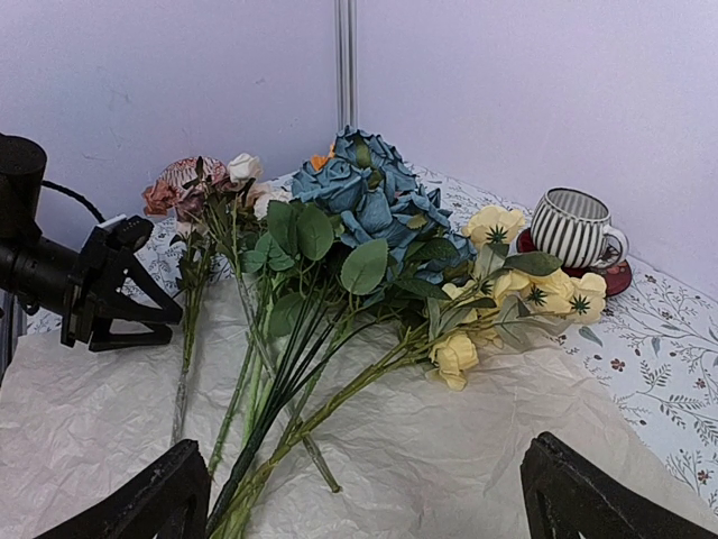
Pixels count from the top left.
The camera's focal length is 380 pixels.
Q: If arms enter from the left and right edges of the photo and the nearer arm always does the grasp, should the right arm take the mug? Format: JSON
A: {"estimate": "yes"}
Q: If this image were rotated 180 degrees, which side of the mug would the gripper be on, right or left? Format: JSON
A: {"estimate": "right"}
